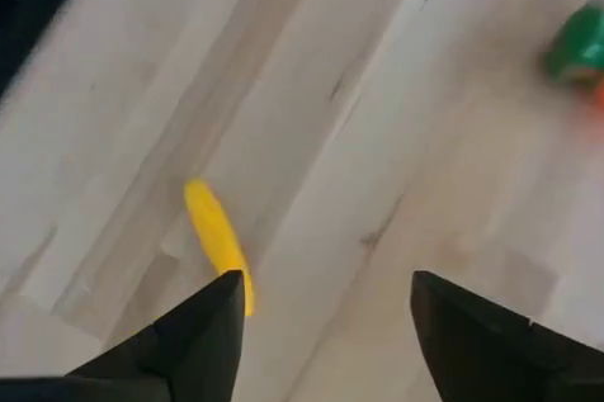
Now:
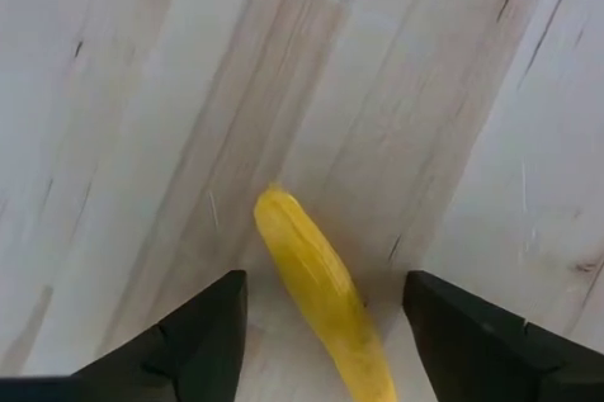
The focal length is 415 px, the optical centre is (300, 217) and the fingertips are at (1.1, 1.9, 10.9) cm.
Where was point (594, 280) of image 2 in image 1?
[373, 249]
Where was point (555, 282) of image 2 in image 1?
[351, 249]
